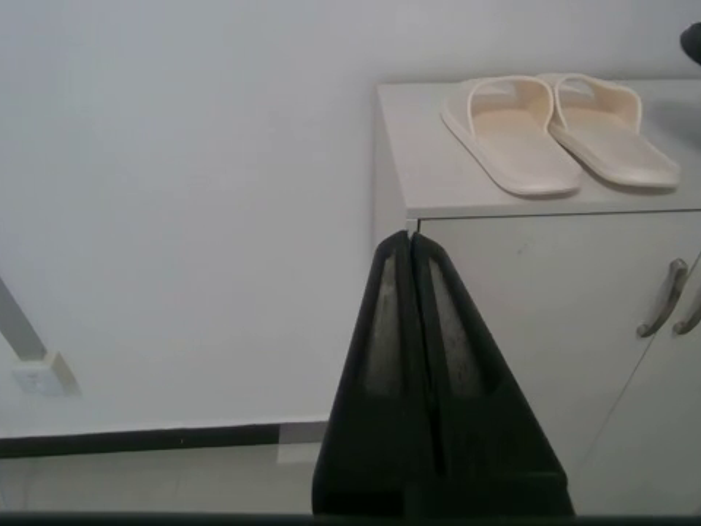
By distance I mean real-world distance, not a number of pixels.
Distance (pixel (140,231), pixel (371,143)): 31.7 cm
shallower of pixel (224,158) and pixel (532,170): Pixel (532,170)
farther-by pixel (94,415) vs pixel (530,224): 51.9 cm
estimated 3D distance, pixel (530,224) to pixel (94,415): 83.2 cm
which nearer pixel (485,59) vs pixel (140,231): Pixel (485,59)
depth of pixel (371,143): 57.1 cm
